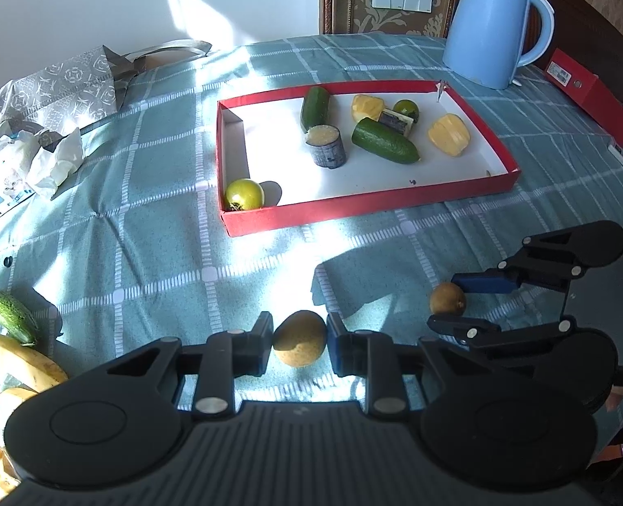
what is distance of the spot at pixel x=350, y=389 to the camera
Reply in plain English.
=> The estimated depth of the spot at pixel x=350, y=389 from the camera is 197 mm.
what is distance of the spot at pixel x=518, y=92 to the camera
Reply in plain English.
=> The estimated depth of the spot at pixel x=518, y=92 from the camera is 450 mm.
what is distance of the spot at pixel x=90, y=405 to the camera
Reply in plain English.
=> The estimated depth of the spot at pixel x=90, y=405 from the camera is 51 mm.
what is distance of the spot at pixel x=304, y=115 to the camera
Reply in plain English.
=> The estimated depth of the spot at pixel x=304, y=115 from the camera is 312 mm.
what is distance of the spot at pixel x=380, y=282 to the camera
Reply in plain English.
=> The estimated depth of the spot at pixel x=380, y=282 from the camera is 242 mm.
